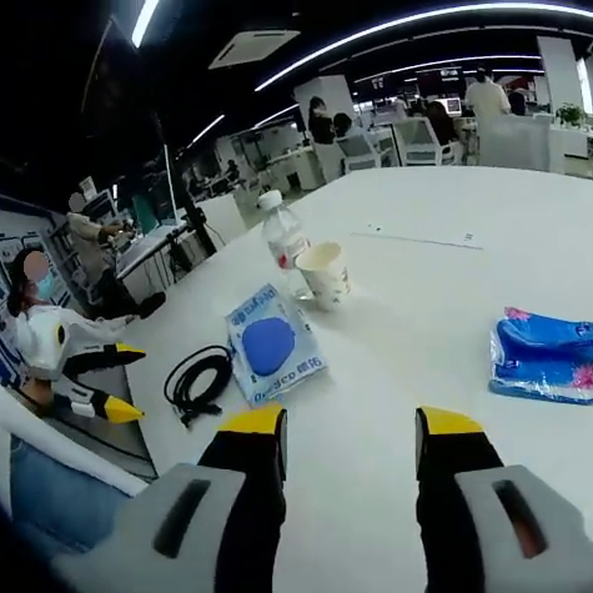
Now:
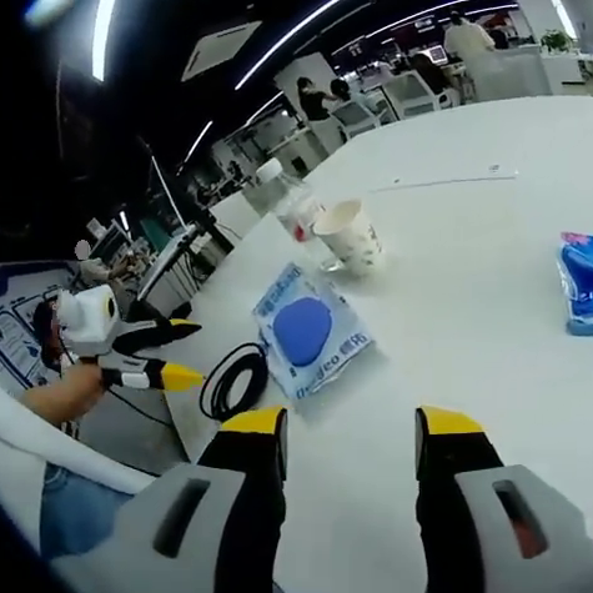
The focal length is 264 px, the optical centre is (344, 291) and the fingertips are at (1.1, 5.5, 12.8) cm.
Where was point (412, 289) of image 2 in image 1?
[367, 330]
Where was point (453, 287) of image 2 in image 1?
[402, 336]
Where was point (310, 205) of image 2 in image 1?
[298, 239]
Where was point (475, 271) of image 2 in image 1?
[423, 326]
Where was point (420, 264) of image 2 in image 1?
[379, 310]
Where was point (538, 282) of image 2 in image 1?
[474, 345]
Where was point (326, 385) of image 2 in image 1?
[280, 394]
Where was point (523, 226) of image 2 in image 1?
[475, 295]
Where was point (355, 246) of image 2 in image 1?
[327, 284]
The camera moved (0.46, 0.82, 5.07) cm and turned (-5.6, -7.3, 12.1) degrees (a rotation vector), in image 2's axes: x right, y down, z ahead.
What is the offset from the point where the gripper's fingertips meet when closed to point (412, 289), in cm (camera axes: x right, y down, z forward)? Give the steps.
Match in image 1: (367, 330)
Lens distortion: small
Corrected for the turn = (367, 330) rotated by (5.6, 7.3, -12.1) degrees = (406, 295)
Disparity in x = 406 - 412 = -6 px, too small to triangulate
Depth by eye ~ 27.9 cm
Right of the camera ~ 7.4 cm
Down from the camera ~ -0.3 cm
From the fingertips = (right, down, depth) - fingertips = (7.4, -0.3, 27.9) - (1.1, 5.5, 12.8) = (6.3, -5.8, 15.1) cm
If I closed now, would that point be between the fingertips? no
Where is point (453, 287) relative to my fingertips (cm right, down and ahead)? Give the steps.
Match in image 1: (402, 336)
Lens distortion: too large to triangulate
Depth by eye ~ 25.0 cm
Right of the camera ~ 11.0 cm
Down from the camera ~ -0.4 cm
From the fingertips = (right, down, depth) - fingertips = (11.0, -0.4, 25.0) - (1.1, 5.5, 12.8) = (9.9, -5.9, 12.2) cm
If I closed now, would that point be between the fingertips? no
